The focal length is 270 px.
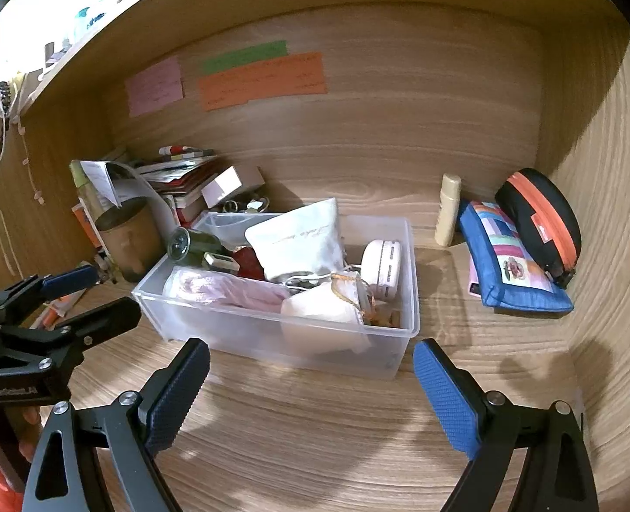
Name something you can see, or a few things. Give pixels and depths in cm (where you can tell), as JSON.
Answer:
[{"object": "blue pencil case", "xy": [515, 264], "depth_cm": 22.3}, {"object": "white pouch", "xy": [301, 242], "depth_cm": 27.2}, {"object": "white round case", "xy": [384, 264], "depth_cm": 24.6}, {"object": "clear plastic box", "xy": [271, 333]}, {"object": "cream tube", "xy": [447, 209], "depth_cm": 32.4}, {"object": "brown mug", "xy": [129, 237], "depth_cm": 29.8}]

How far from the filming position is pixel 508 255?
23.1 centimetres

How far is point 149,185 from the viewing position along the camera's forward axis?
0.317m

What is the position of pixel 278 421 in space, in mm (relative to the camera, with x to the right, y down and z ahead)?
(-29, 134, 187)

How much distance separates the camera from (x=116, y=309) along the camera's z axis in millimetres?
112

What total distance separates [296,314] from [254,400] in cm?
8.8

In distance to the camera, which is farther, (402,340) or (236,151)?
(236,151)

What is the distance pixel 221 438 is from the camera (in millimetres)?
174

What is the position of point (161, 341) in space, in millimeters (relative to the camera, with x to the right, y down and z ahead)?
(-179, 97, 265)

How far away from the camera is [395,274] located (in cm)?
24.2

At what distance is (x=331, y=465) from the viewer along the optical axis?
0.504ft

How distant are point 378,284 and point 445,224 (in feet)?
0.553

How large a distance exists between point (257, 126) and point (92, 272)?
310mm

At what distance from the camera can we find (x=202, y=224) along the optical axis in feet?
1.059

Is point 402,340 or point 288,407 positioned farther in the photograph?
point 288,407

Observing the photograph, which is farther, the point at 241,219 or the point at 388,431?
the point at 241,219

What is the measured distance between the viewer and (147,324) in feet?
0.946

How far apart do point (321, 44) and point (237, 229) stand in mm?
283
